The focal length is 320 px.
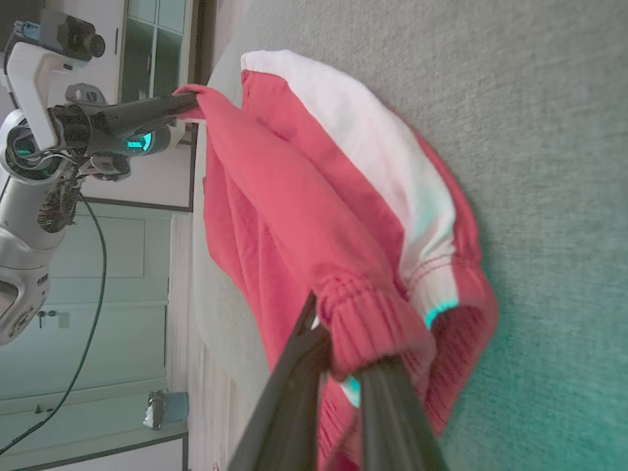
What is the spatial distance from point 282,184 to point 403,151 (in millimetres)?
50

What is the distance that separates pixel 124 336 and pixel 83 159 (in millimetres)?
3097

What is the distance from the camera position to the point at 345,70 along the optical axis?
0.580ft

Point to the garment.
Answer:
[309,216]

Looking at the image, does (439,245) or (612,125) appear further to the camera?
(439,245)

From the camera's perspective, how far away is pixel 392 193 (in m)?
0.123

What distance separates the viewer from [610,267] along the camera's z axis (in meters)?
0.074

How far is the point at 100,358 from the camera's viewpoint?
2.784 metres

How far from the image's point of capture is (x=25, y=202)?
297mm

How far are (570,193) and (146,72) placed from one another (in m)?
2.391

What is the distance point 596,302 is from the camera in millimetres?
76

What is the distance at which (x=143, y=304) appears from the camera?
289.9cm

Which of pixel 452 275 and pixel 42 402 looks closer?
pixel 452 275

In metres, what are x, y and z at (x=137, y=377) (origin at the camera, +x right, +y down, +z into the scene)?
(-1.641, 1.319, 2.967)

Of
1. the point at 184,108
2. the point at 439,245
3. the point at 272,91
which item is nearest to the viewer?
the point at 439,245

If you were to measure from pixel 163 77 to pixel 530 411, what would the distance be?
7.946 feet

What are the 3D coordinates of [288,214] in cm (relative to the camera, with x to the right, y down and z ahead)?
(-0.9, -0.8, 12.4)

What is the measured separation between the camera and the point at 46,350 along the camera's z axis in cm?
259.2
